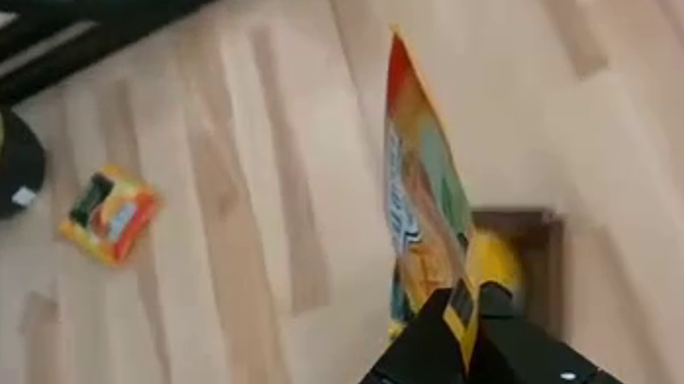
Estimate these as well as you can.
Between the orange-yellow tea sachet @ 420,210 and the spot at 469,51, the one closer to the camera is the orange-yellow tea sachet @ 420,210.
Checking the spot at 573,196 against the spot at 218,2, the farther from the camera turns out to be the spot at 218,2.
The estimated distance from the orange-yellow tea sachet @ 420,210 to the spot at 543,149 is 30.0 centimetres.
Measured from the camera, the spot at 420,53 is 45.7 centimetres away.
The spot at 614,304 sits 34.8 centimetres from the camera.
